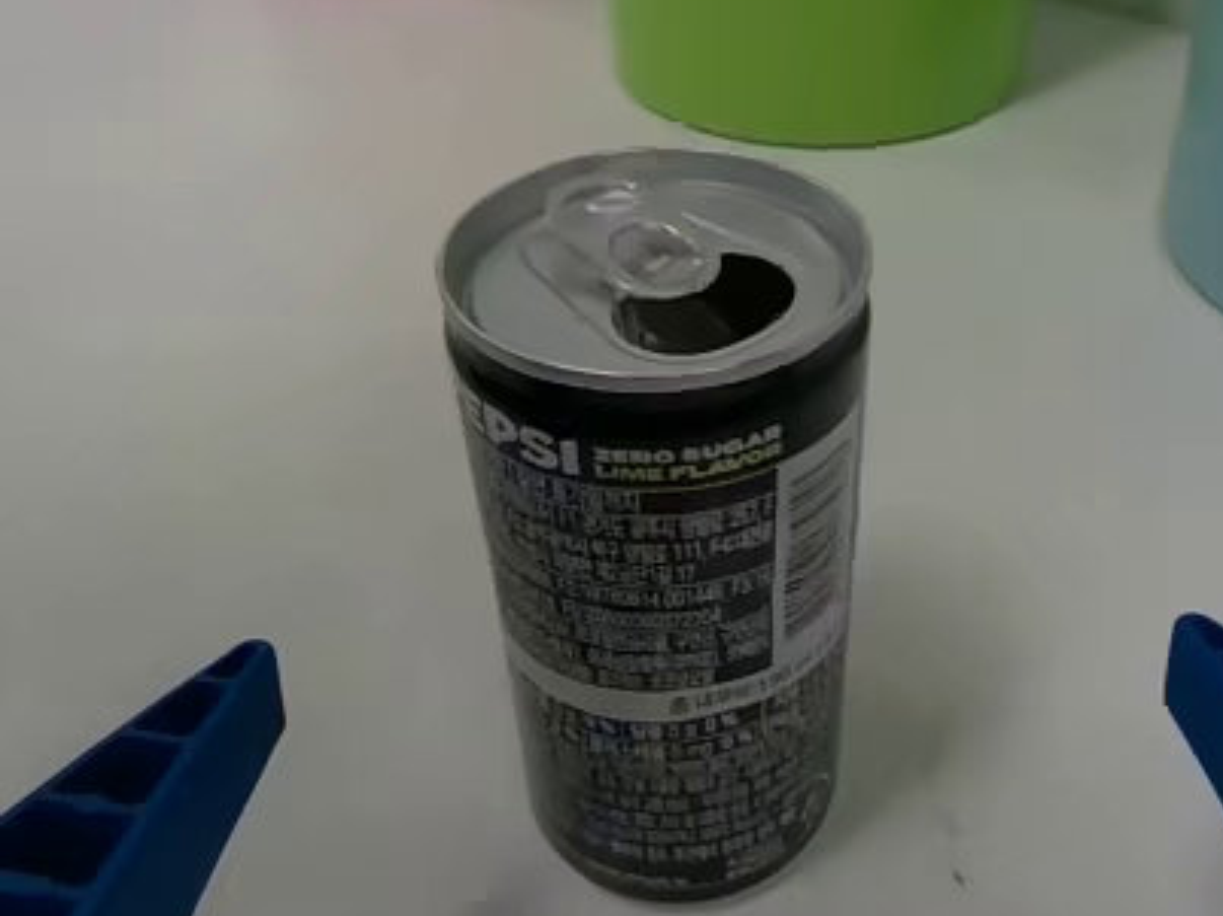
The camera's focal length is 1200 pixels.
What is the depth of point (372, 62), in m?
0.453
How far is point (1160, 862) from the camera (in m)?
0.188
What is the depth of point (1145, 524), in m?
0.249
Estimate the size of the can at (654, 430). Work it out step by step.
True size ≈ 11.0 cm
Opposite edges: (654, 150), (654, 896)
Size in the image = 896 - 150 = 746 px
